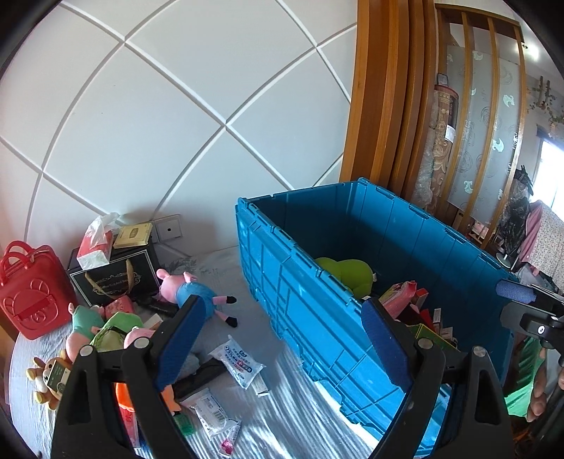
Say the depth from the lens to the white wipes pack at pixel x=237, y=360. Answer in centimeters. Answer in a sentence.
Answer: Along the camera's viewing axis, the white wipes pack at pixel x=237, y=360 is 40.8 cm out.
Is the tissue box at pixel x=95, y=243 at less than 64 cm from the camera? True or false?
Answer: true
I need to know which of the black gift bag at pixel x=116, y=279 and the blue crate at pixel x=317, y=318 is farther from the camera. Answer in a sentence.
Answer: Between the black gift bag at pixel x=116, y=279 and the blue crate at pixel x=317, y=318, the greater distance from the camera belongs to the black gift bag.
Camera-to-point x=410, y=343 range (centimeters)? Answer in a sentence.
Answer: From where the picture was taken, point x=410, y=343 is about 7.1 cm away.
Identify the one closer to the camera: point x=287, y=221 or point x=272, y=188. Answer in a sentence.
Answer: In the depth comparison of point x=287, y=221 and point x=272, y=188, the closer one is point x=287, y=221.
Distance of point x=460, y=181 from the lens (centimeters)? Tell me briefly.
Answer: The range from the camera to point x=460, y=181 is 106.3 cm.
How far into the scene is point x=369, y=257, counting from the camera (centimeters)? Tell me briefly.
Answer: The depth of point x=369, y=257 is 64.2 cm.
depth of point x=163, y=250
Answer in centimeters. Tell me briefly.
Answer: The distance between the lens and point x=163, y=250 is 65.5 cm.
